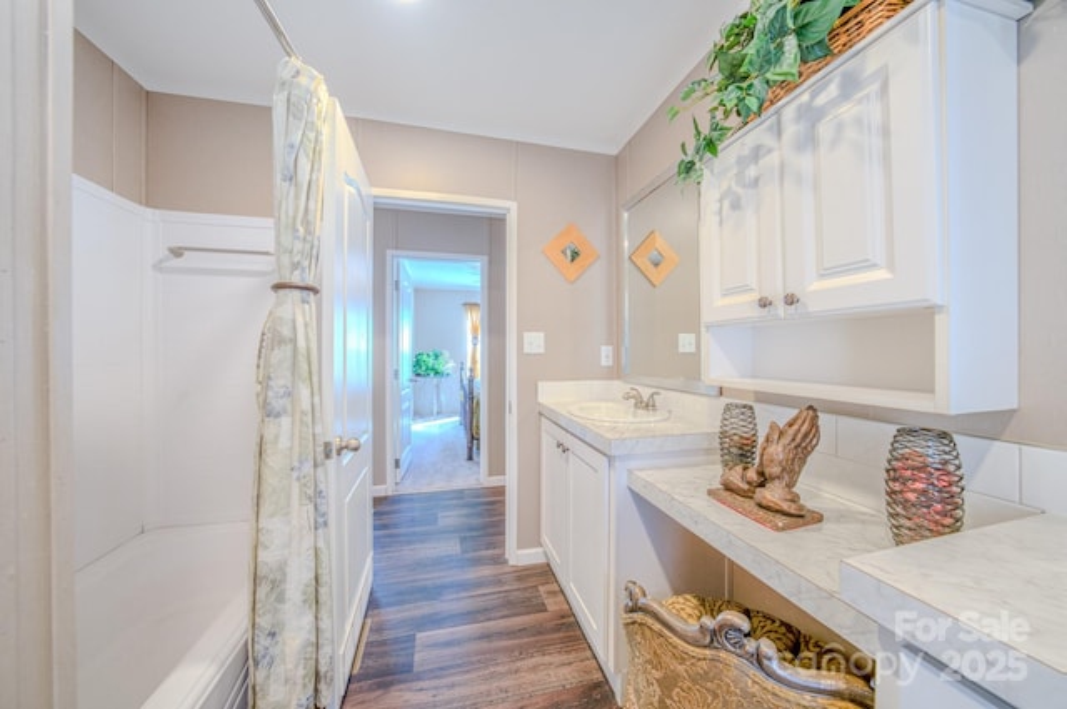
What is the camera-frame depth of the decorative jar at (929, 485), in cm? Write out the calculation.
Edges: (919, 426), (919, 541)
True size parallel to the image plane ≈ 21.0 cm
Size in the image = 541 − 426 = 115 px
Focal length ≈ 370 px
Depth = focal length × true size / size in the image = 370 × 21.0 / 115 = 67.6 cm
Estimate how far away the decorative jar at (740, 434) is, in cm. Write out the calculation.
Edges: (738, 401), (737, 465)
True size parallel to the image plane ≈ 19.7 cm
Size in the image = √((738 − 737)² + (465 − 401)²) = 64 px
Depth = focal length × true size / size in the image = 370 × 19.7 / 64 = 113.9 cm
